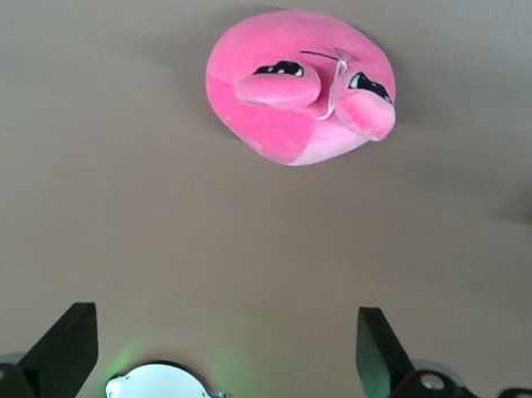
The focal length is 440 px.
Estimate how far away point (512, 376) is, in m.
0.64
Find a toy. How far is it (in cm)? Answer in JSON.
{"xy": [300, 85], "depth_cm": 31.6}
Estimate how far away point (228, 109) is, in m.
0.42
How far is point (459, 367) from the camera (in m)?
0.64
